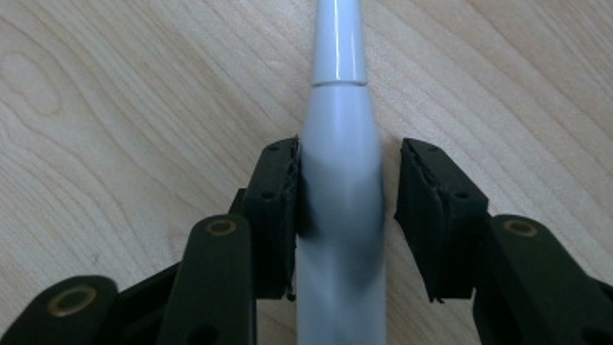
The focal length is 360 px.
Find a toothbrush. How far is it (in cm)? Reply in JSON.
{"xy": [340, 279], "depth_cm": 8.3}
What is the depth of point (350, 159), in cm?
8.3
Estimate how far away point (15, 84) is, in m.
0.114
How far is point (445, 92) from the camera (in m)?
0.111
